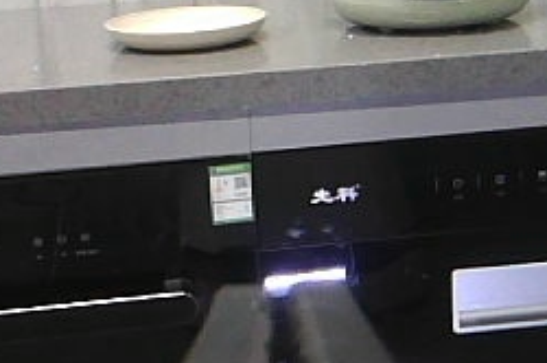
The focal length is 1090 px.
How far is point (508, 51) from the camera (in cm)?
115.8
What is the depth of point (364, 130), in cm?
114.1
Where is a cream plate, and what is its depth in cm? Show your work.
Pixel: (243, 20)
Edge pixels: (113, 34), (261, 22)
Apparent size = sqrt((261 - 113)^2 + (34 - 22)^2) = 148 px
Actual size ≈ 17.0 cm
Distance = focal length * actual size / apparent size = 1090 * 17.0 / 148 = 125.2 cm
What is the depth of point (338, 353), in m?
0.099
